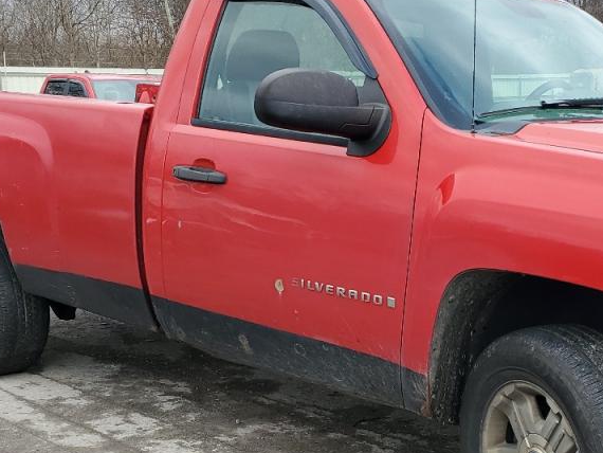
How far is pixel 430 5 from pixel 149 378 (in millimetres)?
2804

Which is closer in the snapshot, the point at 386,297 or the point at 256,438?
the point at 386,297

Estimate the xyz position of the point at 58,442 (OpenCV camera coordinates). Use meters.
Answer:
(-1.06, 0.96, 4.80)

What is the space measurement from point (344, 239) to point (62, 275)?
6.30ft

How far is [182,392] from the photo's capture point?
5560mm

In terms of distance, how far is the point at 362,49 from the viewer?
148 inches

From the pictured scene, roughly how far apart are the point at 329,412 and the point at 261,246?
142 centimetres

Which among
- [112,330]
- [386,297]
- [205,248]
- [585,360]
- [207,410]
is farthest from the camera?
[112,330]

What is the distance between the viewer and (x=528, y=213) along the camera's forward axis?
304cm

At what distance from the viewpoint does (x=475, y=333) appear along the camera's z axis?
3.48 metres

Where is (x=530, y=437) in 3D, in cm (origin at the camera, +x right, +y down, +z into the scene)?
(70, 64, 316)

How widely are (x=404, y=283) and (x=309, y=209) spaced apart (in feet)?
1.66

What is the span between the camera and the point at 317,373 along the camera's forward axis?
156 inches

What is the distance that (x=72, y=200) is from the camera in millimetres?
4932

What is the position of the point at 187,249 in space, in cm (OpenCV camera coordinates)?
(-45, 10, 436)

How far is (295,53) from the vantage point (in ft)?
13.5

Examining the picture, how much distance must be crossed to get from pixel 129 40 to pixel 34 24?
4.59 metres

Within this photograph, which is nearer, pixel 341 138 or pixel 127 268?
pixel 341 138

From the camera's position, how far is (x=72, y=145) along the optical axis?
489 centimetres

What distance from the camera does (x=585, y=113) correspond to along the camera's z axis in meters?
3.64

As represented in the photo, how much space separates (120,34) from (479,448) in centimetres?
4115

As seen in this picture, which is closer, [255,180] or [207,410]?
[255,180]

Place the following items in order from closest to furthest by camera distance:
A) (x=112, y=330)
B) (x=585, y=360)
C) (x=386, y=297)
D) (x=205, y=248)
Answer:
(x=585, y=360) → (x=386, y=297) → (x=205, y=248) → (x=112, y=330)
